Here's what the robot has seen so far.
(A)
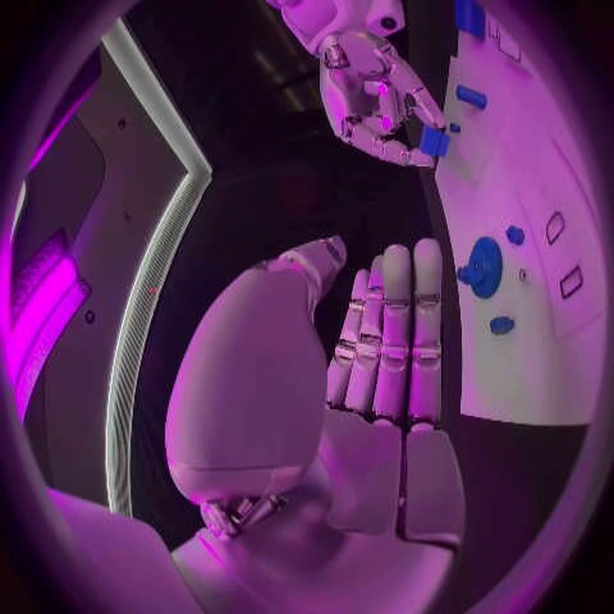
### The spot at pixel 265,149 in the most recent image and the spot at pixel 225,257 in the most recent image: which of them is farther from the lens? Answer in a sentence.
Of the spot at pixel 265,149 in the most recent image and the spot at pixel 225,257 in the most recent image, the more distant from the viewpoint is the spot at pixel 265,149 in the most recent image.

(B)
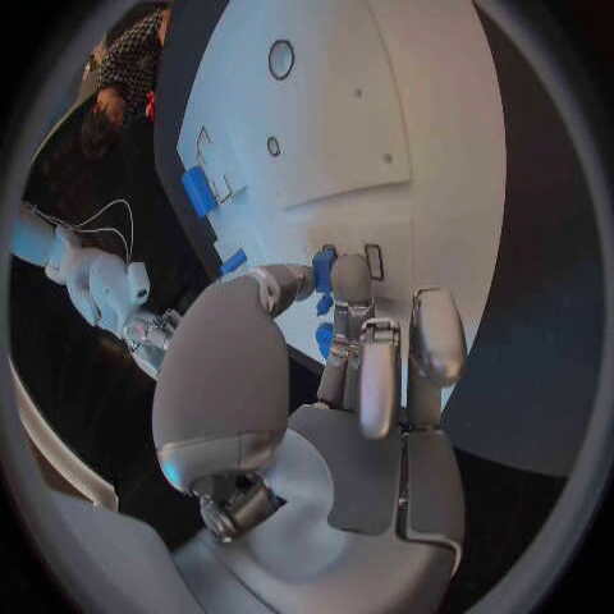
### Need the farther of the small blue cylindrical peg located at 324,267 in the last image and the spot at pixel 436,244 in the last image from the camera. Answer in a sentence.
Between the small blue cylindrical peg located at 324,267 in the last image and the spot at pixel 436,244 in the last image, the one lying at greater depth is the small blue cylindrical peg located at 324,267 in the last image.

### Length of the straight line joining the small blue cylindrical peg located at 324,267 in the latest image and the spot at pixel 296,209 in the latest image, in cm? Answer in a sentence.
The distance of the small blue cylindrical peg located at 324,267 in the latest image from the spot at pixel 296,209 in the latest image is about 5.1 cm.

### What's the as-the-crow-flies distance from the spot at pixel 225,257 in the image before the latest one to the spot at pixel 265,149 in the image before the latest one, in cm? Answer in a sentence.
The segment joining the spot at pixel 225,257 in the image before the latest one and the spot at pixel 265,149 in the image before the latest one has a length of 92.6 cm.

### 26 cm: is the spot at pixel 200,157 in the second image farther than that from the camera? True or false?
false

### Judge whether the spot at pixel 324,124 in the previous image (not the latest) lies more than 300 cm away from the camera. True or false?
false

